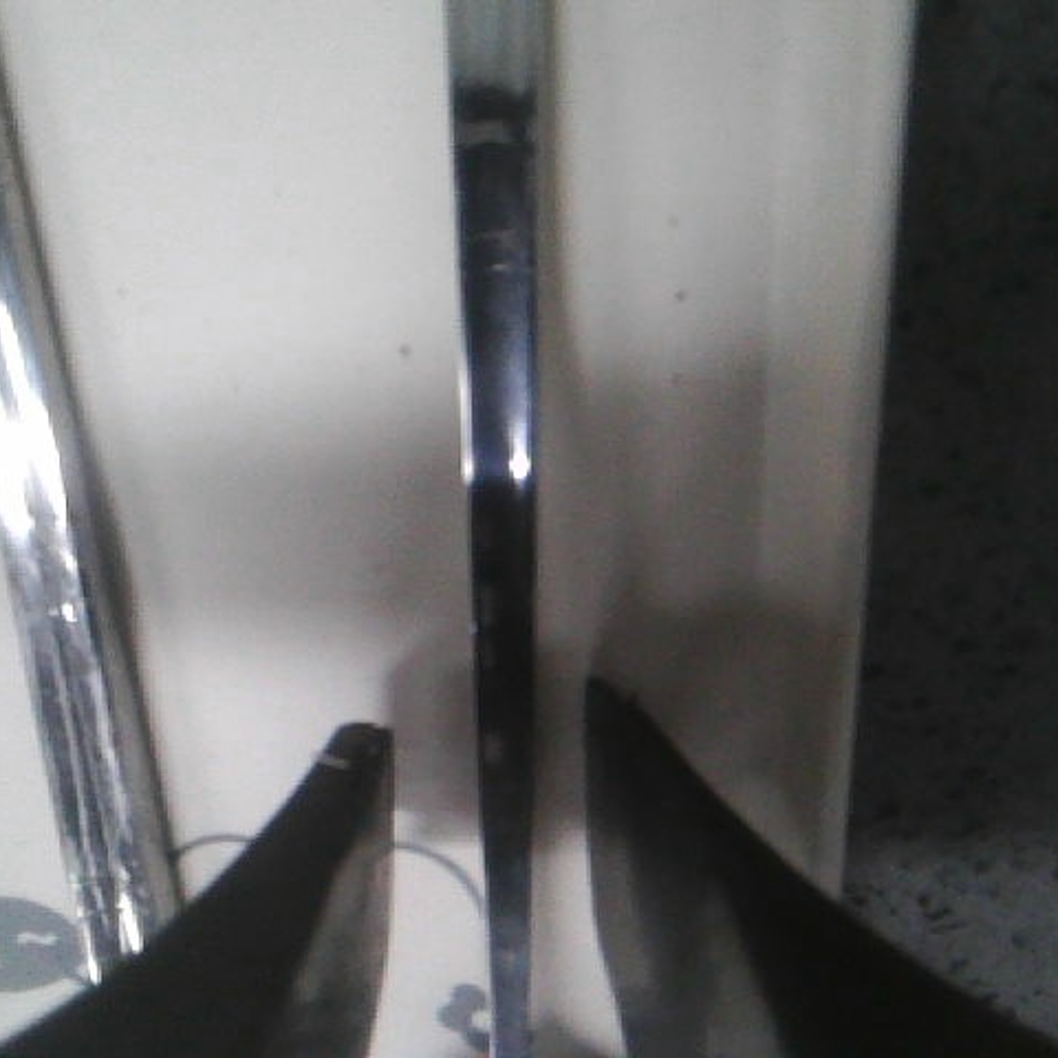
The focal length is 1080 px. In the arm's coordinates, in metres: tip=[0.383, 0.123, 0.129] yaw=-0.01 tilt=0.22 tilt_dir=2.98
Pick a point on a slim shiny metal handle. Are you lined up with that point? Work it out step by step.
Slim shiny metal handle: at (12, 364)
Spot straight below the gripper: (523, 749)
Offset right in the picture: about -0.057 m
Offset up in the picture: about 0.044 m
Picture right, in the arm's axes = (cos(yaw), sin(yaw)) = (cos(-0.01), sin(-0.01)) = (1.000, -0.010)
Picture up, in the arm's axes = (-sin(yaw), cos(yaw)) = (0.010, 1.000)
Move = offset right * picture right + offset up * picture up = -0.057 * (1.000, -0.010) + 0.044 * (0.010, 1.000) = (-0.057, 0.045) m
Target = tip + move = (0.383, 0.123) + (-0.057, 0.045) = (0.326, 0.168) m
Distance to move = sqrt((-0.057)^2 + 0.045^2) = 0.073 m
Lined up (within 0.02 m)? 0.073 >= 0.02, so no
